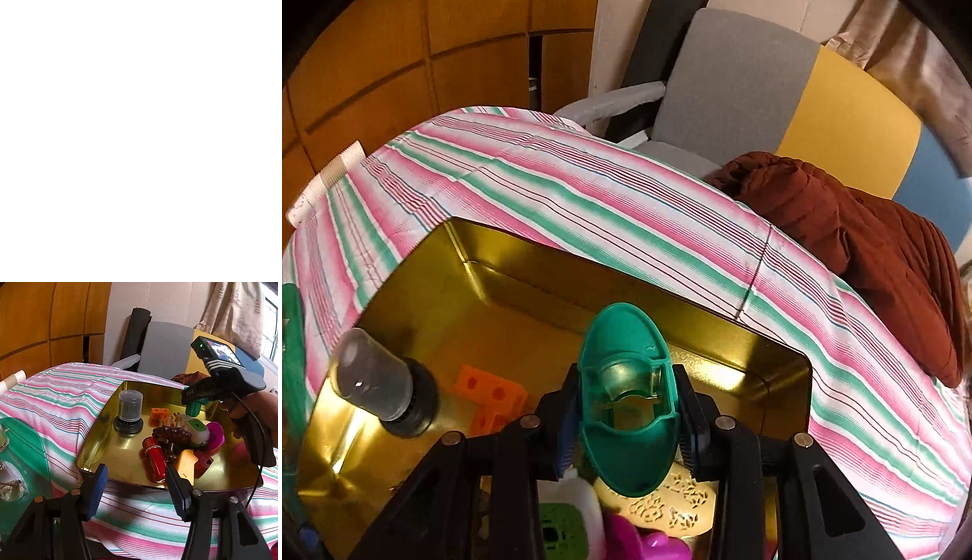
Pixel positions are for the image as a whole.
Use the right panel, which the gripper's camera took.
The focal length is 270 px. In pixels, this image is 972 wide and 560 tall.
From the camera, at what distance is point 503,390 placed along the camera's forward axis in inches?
4.92

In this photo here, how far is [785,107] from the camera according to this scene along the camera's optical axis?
0.518 m

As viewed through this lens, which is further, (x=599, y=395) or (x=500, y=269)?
(x=500, y=269)

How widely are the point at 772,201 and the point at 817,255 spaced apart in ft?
0.289

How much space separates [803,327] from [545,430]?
23.1 centimetres

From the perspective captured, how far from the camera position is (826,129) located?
1.593 ft

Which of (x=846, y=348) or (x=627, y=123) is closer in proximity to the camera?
(x=846, y=348)

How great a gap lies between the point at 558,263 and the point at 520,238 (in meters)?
0.030

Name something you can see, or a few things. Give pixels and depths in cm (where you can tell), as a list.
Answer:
- chair (738, 82): 55.3 cm
- brown cloth (869, 252)

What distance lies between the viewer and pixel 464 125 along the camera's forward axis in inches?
14.82

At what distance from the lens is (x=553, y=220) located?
0.240 metres

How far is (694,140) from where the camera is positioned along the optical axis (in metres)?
0.723

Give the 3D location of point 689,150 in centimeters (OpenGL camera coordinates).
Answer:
(19.4, 40.5, -74.8)

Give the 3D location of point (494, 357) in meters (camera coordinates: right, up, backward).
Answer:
(-0.090, -0.051, -0.160)

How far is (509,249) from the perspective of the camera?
0.168 metres

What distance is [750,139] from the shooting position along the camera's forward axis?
632mm

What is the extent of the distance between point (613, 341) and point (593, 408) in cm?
2.8

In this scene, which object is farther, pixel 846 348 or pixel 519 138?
pixel 519 138
